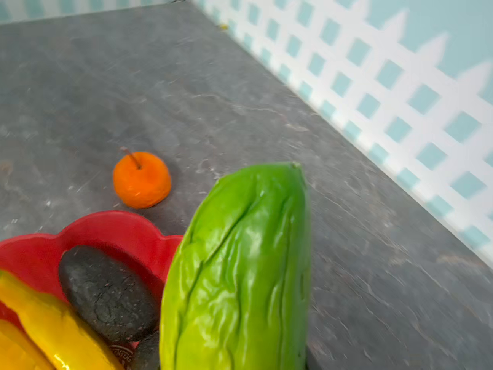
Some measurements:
Q: How much is the width of the orange ball?
A: That'd be about 60 millimetres.
Q: How far is the red flower-shaped fruit bowl from me, looking through this camera?
A: Close to 242 millimetres.
Q: How far is the orange ball at (143, 183) located from the avocado at (107, 292)?
A: approx 118 millimetres
Q: What's the z-distance of the avocado at (107, 292) from the camera?
A: Somewhere near 200 millimetres.
Q: Check the length of the avocado at (107, 292).
A: 92 millimetres, roughly.
Q: Estimate, in the real 3D scene, the distance from the red flower-shaped fruit bowl at (122, 234) to the green fruit at (236, 288).
A: Somewhere around 199 millimetres.
